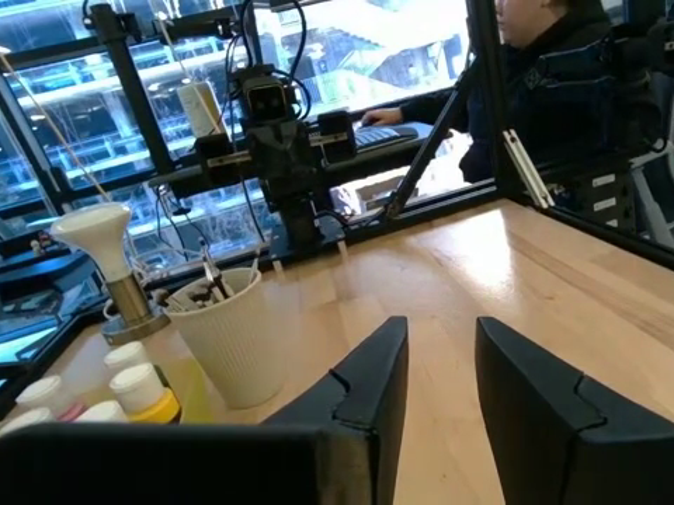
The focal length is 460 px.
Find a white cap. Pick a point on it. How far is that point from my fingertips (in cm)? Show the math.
Where the fingertips would meet: at (439, 336), depth ≈ 11.0 cm
White cap: at (135, 385), depth ≈ 29.2 cm
Ahead = object depth - fingertip depth = 29.2 - 11.0 = 18.2 cm
Right of the fingertips ≈ -18.0 cm
Down from the fingertips ≈ 6.4 cm
Straight-line distance = √(ahead² + right² + down²) = √(18.2² + (-18.0)² + 6.4²) = 26.4 cm
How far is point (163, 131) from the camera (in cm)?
117.4
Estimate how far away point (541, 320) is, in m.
0.430
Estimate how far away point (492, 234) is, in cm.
66.0
